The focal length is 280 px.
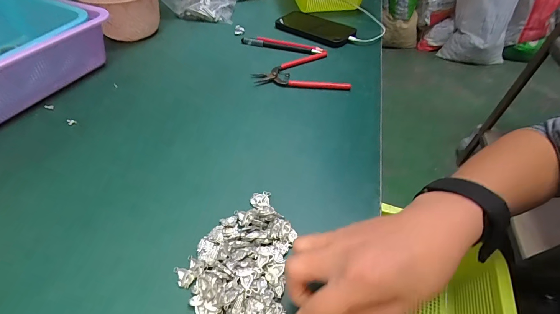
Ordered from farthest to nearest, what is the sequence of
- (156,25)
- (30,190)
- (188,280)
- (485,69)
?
(485,69), (156,25), (30,190), (188,280)

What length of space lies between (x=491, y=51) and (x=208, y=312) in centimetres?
263.6

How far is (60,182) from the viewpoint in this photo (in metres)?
0.311

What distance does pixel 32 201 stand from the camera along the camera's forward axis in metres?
0.293

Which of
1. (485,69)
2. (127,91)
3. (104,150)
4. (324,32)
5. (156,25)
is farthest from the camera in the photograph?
(485,69)

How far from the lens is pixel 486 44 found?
1.866 meters

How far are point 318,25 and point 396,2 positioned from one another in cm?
168.5

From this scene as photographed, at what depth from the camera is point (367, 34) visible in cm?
56.4

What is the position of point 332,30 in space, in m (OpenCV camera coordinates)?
(0.115, -0.282, 0.629)

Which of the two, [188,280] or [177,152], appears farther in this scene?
[177,152]

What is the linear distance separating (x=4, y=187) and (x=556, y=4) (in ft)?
9.444

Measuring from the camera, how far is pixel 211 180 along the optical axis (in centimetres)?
32.3

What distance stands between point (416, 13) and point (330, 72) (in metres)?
1.948

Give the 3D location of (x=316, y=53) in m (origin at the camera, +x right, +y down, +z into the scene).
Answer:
(0.067, -0.192, 0.524)

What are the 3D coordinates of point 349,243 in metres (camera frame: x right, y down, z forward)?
(0.047, 0.059, 0.193)

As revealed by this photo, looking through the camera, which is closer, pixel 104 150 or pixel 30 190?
pixel 30 190

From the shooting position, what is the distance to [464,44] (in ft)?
7.052

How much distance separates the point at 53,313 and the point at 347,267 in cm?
22.9

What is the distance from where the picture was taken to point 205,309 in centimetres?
22.4

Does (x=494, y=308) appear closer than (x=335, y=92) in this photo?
Yes

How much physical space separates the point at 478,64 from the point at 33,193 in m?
2.655

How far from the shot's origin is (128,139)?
1.200ft

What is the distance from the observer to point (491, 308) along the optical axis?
25.1 centimetres
